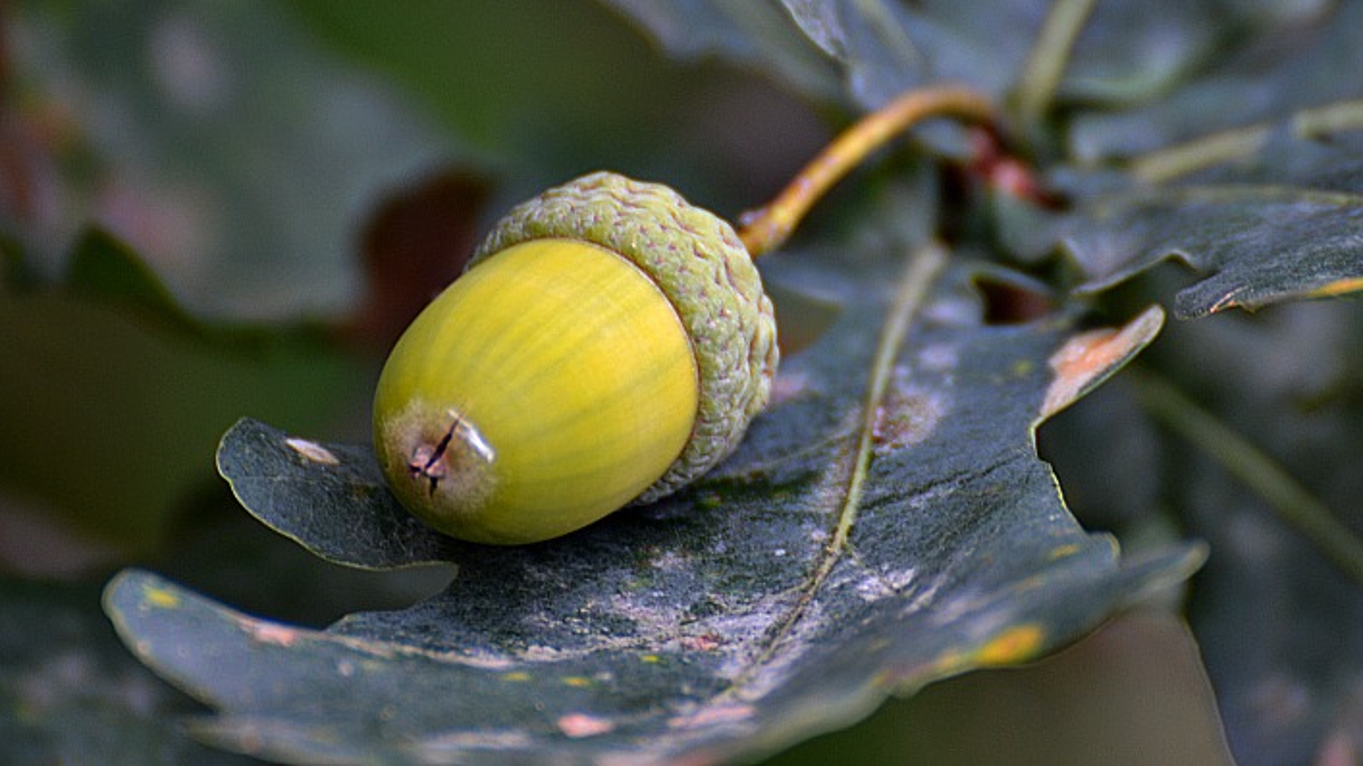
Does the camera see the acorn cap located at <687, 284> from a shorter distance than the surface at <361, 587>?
yes
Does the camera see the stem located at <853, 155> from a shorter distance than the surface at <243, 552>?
yes
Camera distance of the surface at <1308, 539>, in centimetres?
15.1cm
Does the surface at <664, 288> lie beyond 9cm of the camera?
yes
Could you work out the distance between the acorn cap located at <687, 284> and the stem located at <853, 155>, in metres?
0.022m
